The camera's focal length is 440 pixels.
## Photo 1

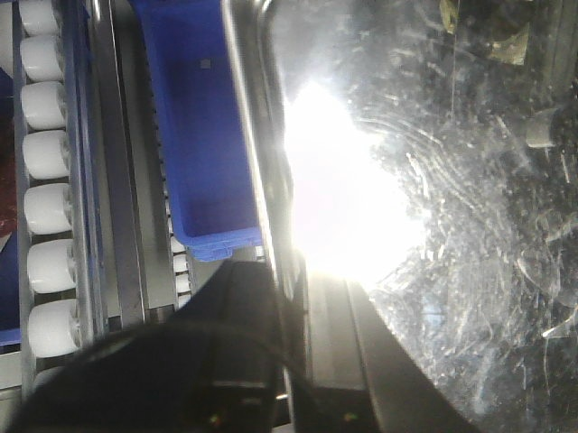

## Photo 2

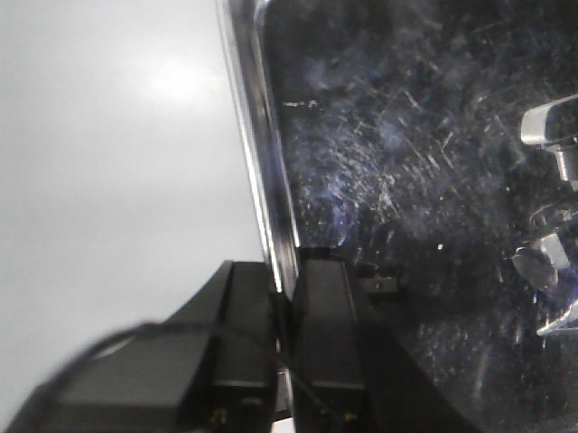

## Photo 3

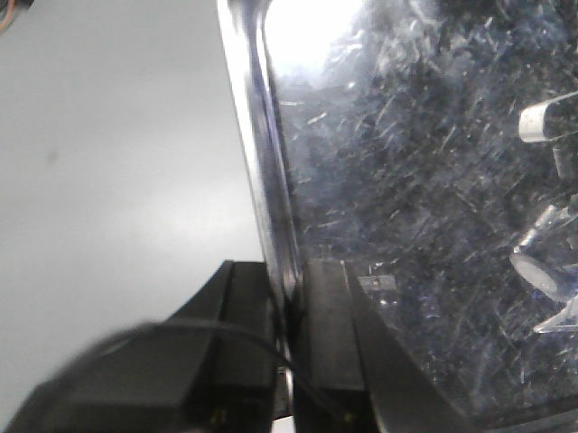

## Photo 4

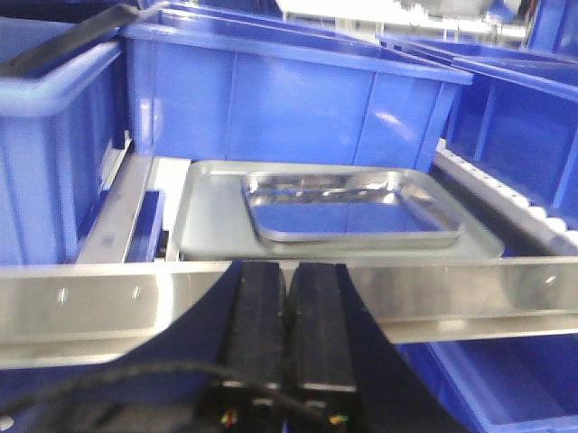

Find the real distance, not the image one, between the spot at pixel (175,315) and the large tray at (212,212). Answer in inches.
5.5
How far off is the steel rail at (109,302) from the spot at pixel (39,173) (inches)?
4.6
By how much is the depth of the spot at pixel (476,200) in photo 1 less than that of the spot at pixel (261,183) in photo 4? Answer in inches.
16.3
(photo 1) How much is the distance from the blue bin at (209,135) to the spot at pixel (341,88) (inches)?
23.5
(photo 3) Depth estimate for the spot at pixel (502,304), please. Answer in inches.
6.8
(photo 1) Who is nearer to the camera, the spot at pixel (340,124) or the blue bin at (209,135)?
spot at pixel (340,124)
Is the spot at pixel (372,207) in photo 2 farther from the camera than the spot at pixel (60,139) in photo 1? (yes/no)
No.
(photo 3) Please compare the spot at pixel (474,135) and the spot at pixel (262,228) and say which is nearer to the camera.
spot at pixel (262,228)
